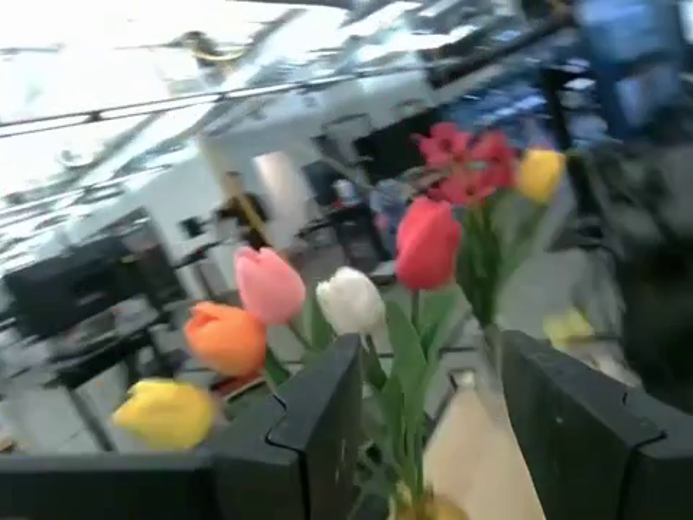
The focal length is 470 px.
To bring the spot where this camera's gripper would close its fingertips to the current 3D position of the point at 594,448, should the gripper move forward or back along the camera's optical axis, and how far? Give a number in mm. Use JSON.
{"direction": "back", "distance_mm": 44}

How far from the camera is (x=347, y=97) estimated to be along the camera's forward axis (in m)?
5.223

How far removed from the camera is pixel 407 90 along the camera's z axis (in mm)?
5234

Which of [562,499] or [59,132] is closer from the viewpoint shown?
[562,499]

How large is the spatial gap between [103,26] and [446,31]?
3.302 m

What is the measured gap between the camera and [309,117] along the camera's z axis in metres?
5.155

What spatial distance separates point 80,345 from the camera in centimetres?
269.6

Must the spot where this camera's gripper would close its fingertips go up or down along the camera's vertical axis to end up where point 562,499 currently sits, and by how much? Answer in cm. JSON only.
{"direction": "down", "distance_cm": 2.0}

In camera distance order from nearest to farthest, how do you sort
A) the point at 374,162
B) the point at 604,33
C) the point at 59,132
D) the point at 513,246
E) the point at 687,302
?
the point at 687,302 < the point at 513,246 < the point at 604,33 < the point at 59,132 < the point at 374,162

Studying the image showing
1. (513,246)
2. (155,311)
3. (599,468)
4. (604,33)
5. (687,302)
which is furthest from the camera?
(155,311)

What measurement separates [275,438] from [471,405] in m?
0.637

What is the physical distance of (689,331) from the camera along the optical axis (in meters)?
0.329

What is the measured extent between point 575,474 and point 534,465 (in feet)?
0.050

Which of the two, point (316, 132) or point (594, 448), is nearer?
point (594, 448)

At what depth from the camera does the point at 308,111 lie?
16.869ft

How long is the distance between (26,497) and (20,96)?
15.541 ft

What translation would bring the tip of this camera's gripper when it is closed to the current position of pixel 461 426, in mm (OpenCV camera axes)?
(133, 200, 496)

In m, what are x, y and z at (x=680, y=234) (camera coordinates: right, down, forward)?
(0.268, -0.020, 0.352)

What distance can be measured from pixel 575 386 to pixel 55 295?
9.949 feet

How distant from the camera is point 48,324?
2.618 metres

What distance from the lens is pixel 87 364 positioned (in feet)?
8.638

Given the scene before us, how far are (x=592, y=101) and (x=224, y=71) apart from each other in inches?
169.83

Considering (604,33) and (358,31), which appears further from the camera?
(358,31)

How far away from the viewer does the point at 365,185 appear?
5.127m

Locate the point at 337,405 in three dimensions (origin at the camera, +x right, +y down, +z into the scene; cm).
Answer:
(-0.1, 2.4, 7.6)

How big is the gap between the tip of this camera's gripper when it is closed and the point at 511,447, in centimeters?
48.4

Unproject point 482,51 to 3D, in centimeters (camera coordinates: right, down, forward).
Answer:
(142.6, -217.8, 477.6)
